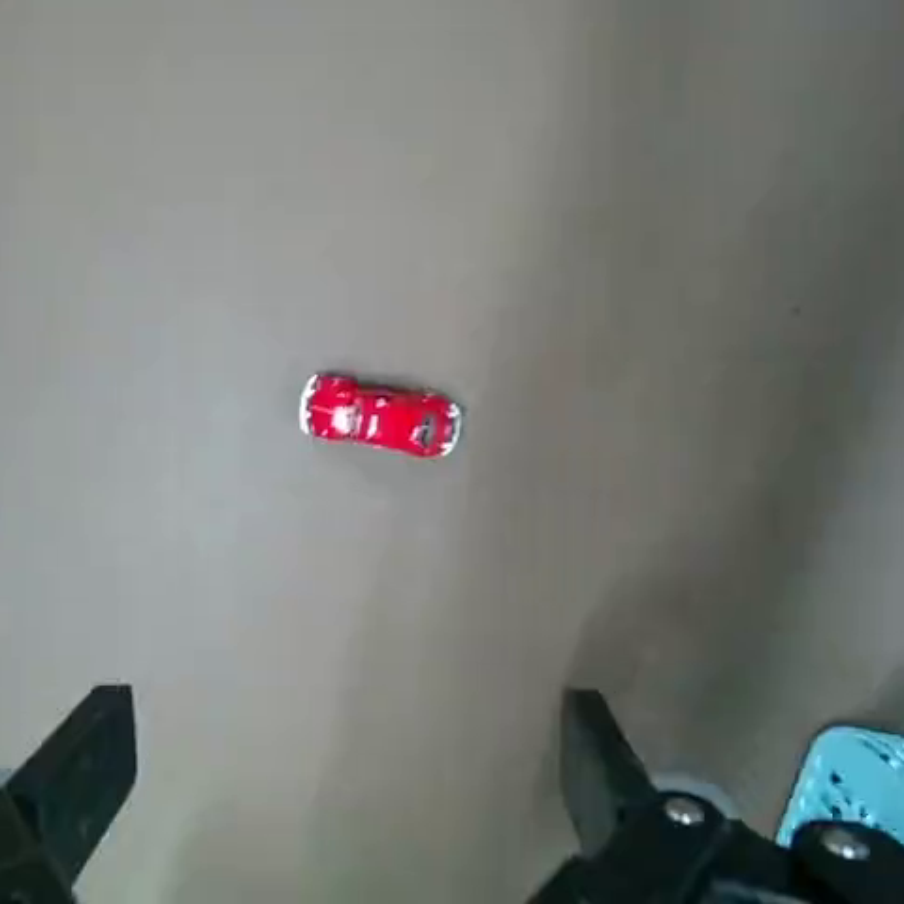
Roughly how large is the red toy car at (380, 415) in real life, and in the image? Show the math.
Real span: about 12.1 cm
Edges: (299, 400), (460, 431)
Apparent span = sqrt((460 - 299)^2 + (431 - 400)^2) = 164 px
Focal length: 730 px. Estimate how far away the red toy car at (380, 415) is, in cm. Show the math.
Distance = focal length * real span / apparent span = 730 * 12.1 / 164 = 53.9 cm
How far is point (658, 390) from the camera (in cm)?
54.9
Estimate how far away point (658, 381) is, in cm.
54.7
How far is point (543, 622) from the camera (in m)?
0.588
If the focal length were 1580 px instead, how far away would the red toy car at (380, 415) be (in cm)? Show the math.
Distance = focal length * real span / apparent span = 1580 * 12.1 / 164 = 116.6 cm
